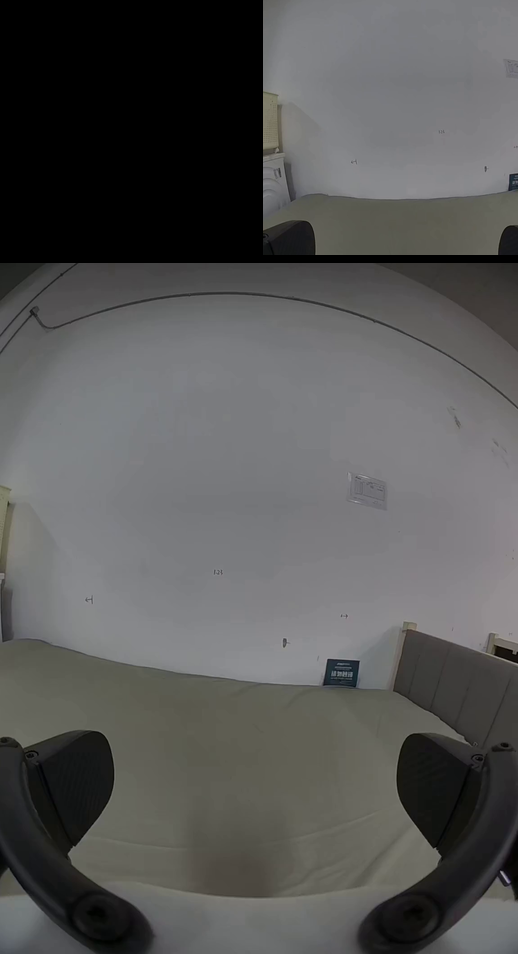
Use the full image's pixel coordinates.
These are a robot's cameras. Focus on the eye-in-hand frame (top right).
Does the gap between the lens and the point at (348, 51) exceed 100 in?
nope

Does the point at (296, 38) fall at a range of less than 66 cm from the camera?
nope

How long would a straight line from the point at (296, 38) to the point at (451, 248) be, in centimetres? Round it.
Approximately 193 cm.

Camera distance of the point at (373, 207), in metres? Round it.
The depth is 0.96 m.

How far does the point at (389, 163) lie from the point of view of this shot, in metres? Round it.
It's roughly 1.14 m from the lens.

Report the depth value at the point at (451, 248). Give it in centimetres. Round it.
Estimated at 49 cm.

